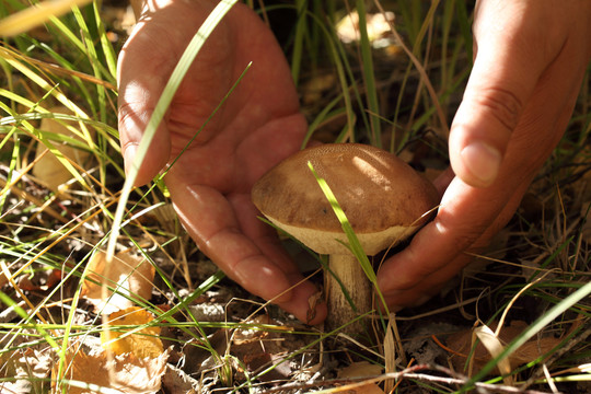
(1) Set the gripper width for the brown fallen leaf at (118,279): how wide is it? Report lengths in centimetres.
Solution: 3.3 centimetres
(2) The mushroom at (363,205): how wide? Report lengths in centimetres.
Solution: 6.6 centimetres
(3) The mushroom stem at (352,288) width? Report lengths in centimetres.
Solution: 1.9 centimetres
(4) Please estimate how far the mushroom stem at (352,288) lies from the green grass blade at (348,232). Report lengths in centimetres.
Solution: 5.9 centimetres
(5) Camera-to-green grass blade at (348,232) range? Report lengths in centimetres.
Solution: 25.8 centimetres
